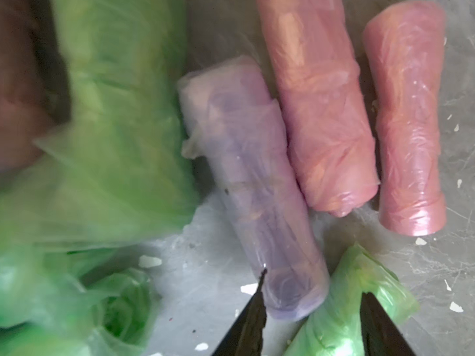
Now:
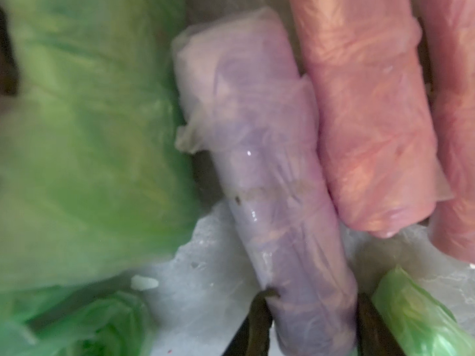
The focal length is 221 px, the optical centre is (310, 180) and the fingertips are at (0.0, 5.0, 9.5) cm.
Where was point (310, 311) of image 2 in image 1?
[282, 273]
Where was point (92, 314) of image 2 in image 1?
[111, 284]
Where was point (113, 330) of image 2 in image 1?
[125, 299]
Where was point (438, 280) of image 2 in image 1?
[390, 254]
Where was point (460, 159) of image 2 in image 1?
[394, 158]
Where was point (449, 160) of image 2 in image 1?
[387, 158]
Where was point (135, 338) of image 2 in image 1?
[142, 306]
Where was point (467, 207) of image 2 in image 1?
[400, 192]
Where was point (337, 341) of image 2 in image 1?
[304, 296]
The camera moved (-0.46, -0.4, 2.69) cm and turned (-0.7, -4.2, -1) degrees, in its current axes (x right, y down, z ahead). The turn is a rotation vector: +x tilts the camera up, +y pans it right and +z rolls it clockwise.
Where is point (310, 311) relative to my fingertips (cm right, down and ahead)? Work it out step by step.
In image 1: (282, 273)
Lens distortion: small
Corrected for the turn = (282, 273) rotated by (0.7, 4.2, 1) degrees = (297, 269)
Shift in y = 269 - 311 = -42 px
Pixels from centre = 269 - 180 = 89 px
Depth = (focal length * move down - pixels from centre * move ahead) / shift = (221 * (-0.4) - 89 * 2.69) / (-42) = (-88.4 - 239.41) / (-42) = -327.81 / (-42) = 7.8 cm
Right of the camera ~ 0.0 cm
Down from the camera ~ 4.3 cm
Offset = (right, down, depth) - fingertips = (0.0, 4.3, 7.8) - (0.0, 5.0, 9.5) = (0.0, -0.7, -1.7) cm
Between the fingers? maybe
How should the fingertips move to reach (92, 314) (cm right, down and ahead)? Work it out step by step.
In image 1: (111, 284)
Lens distortion: small
Corrected for the turn = (111, 284) rotated by (0.7, 4.2, 1) degrees = (138, 272)
Shift in x = 138 - 92 = 46 px
Pixels from centre = 138 - 310 = -172 px
Depth = (focal length * move right - pixels from centre * move ahead) / shift = (221 * (-0.46) - (-172) * 2.69) / 46 = (-101.66 - (-462.68)) / 46 = 361.02 / 46 = 7.8 cm
Right of the camera ~ -7.8 cm
Down from the camera ~ 4.5 cm
Offset = (right, down, depth) - fingertips = (-7.8, 4.5, 7.8) - (0.0, 5.0, 9.5) = (-7.8, -0.5, -1.7) cm
Between the fingers? no
